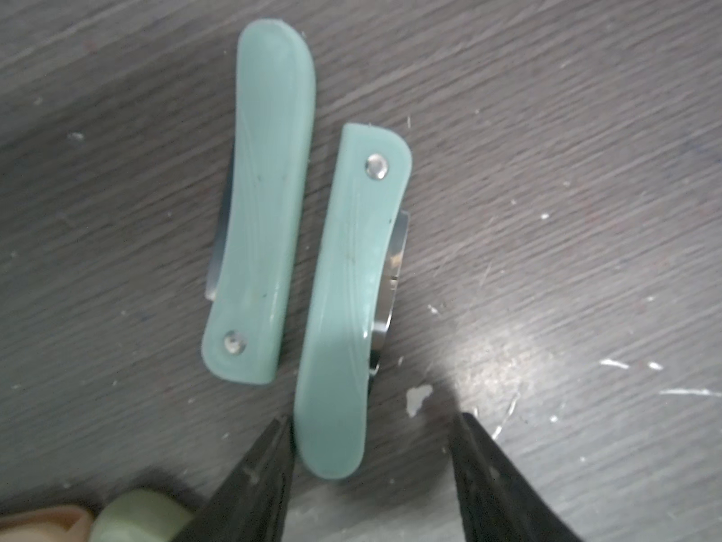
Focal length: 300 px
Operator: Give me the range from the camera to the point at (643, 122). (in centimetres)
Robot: Looks like 9.0 cm.
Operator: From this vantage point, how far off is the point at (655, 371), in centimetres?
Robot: Approximately 9.5 cm.
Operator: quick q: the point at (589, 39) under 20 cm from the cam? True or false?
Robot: True
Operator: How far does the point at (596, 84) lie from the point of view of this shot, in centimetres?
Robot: Depth: 8.9 cm.
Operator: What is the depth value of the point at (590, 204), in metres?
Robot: 0.092 m or so.
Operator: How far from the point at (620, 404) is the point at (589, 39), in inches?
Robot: Approximately 4.2 in.
